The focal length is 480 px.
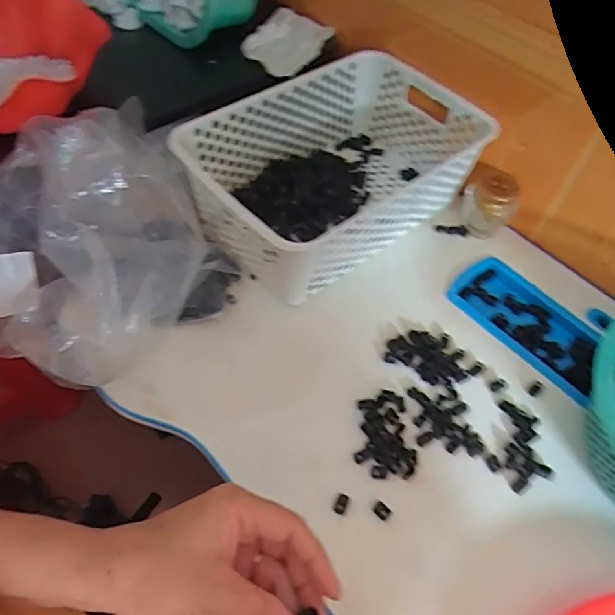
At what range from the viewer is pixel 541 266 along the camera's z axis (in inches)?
23.49

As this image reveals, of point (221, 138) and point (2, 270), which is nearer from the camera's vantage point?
point (2, 270)

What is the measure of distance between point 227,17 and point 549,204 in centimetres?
49.2

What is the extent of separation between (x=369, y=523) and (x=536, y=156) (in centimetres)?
45.2

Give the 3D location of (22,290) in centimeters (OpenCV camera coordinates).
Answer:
(-28.3, -1.6, 47.9)

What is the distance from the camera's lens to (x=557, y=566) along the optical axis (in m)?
0.384

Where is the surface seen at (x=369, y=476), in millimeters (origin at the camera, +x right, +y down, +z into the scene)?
(53, 145, 413)

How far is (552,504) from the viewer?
0.407 metres

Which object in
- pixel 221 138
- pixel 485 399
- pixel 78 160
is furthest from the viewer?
pixel 221 138

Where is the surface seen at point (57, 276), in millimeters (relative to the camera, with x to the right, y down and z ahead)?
(-255, -32, 492)

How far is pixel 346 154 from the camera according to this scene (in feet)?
2.245

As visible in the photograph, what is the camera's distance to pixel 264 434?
446 mm

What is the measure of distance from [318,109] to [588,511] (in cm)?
53.6

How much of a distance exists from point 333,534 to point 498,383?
0.708 feet

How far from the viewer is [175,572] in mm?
256

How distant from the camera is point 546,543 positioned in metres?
0.390

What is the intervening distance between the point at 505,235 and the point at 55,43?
610 mm

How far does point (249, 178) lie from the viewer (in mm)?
610

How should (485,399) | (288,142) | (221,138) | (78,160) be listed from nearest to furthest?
(78,160) < (485,399) < (221,138) < (288,142)

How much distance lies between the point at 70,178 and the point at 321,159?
1.167ft

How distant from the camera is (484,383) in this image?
0.475m

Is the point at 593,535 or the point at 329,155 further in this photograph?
the point at 329,155

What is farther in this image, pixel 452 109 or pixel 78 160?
pixel 452 109
